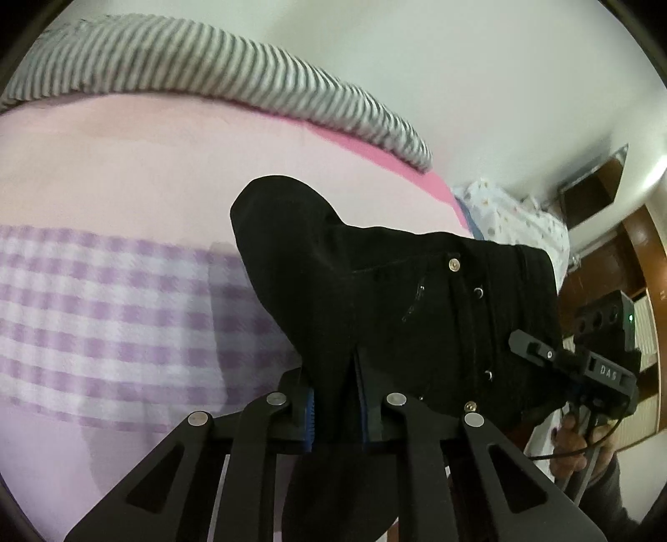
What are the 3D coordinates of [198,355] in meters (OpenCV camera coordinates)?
(-0.092, 0.049, 0.150)

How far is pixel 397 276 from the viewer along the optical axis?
0.165m

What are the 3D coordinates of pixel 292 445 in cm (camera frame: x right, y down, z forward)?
(-1.3, 5.1, 6.7)

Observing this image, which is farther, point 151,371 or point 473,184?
point 473,184

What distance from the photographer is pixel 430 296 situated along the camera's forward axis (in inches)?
6.55

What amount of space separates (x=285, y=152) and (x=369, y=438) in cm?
31.4

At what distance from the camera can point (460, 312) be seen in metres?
0.165

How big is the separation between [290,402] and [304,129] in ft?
1.231

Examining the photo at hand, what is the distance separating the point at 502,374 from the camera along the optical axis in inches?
6.05

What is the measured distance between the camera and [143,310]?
13.7cm

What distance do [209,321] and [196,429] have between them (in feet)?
0.371

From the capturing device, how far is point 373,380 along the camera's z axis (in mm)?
100

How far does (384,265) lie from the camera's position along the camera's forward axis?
0.165 m

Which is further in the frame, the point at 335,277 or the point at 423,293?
the point at 423,293

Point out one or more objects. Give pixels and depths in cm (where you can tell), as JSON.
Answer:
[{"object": "grey striped pillow", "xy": [209, 63]}, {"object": "wooden cupboard", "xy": [642, 259]}, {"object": "dotted white pillow", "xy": [513, 217], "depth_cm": 83.6}]

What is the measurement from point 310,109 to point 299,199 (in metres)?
0.274

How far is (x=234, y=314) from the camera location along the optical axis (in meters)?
0.178

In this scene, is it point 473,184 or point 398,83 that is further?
point 473,184
